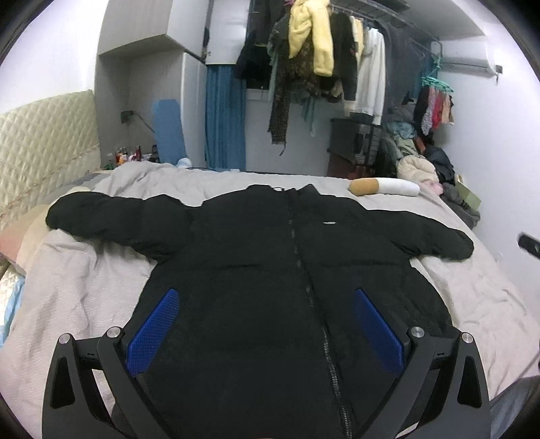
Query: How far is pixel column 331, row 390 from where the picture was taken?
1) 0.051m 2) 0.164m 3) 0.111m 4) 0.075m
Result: 2) 0.164m
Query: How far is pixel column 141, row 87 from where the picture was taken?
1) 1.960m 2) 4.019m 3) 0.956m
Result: 3) 0.956m
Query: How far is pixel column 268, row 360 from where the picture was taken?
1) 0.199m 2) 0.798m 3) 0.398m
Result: 1) 0.199m
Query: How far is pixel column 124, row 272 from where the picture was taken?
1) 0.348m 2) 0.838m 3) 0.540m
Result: 1) 0.348m
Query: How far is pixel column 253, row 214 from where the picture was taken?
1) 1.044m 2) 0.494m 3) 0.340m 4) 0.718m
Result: 2) 0.494m
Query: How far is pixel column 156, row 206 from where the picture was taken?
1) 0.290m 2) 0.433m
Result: 2) 0.433m
